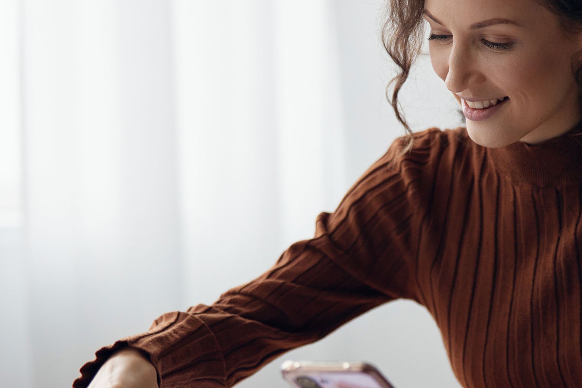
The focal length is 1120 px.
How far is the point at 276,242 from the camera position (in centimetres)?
214

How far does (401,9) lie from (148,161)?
0.93 m

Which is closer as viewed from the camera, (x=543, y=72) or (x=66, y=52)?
(x=543, y=72)

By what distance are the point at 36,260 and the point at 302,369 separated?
1244 millimetres

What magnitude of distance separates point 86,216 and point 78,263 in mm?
87

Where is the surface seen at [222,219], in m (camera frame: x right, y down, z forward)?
(-0.13, 0.05, 2.11)

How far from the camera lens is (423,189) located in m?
1.33

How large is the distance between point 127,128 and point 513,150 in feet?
3.21

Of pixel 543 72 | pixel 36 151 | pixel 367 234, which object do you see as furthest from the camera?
pixel 36 151

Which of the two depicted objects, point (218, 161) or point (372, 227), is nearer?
point (372, 227)

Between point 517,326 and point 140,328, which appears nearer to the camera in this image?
point 517,326

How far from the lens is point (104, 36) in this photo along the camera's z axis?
6.66ft

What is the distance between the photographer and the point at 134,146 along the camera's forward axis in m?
2.04

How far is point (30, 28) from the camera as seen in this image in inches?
77.7

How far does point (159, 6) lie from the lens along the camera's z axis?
2.07 metres

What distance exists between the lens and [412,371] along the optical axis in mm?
2121

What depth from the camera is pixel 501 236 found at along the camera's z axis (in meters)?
1.24

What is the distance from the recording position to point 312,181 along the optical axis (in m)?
2.16

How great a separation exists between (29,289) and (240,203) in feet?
1.37

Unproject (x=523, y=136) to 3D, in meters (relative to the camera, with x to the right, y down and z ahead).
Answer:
(0.24, -0.06, 1.16)

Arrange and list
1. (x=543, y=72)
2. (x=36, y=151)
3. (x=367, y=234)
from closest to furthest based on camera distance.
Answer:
(x=543, y=72) < (x=367, y=234) < (x=36, y=151)

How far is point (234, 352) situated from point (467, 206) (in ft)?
1.06

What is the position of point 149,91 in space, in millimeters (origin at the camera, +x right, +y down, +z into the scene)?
(-256, -186, 2054)
